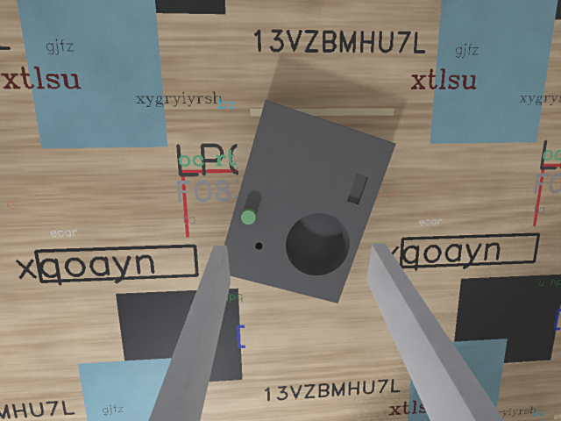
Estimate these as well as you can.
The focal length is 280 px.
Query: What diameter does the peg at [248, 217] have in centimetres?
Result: 1.0
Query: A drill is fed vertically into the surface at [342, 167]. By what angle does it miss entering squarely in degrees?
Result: 0
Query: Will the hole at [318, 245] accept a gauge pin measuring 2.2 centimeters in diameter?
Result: Yep.
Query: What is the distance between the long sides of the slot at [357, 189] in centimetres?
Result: 0.9
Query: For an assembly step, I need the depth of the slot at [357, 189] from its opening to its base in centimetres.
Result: 0.3
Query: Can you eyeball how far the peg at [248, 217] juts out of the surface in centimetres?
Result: 0.9
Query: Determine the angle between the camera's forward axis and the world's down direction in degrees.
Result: 11
